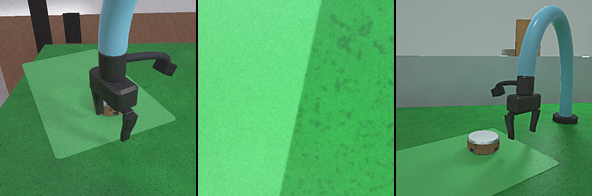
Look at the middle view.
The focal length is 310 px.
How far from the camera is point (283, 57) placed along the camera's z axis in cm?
12.5

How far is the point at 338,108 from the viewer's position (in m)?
0.136

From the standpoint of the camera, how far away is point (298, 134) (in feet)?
0.464

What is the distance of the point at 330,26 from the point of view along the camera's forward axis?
0.121 metres

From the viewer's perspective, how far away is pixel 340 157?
0.147 m

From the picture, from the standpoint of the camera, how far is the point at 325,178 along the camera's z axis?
15.2 centimetres

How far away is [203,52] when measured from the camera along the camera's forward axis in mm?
124
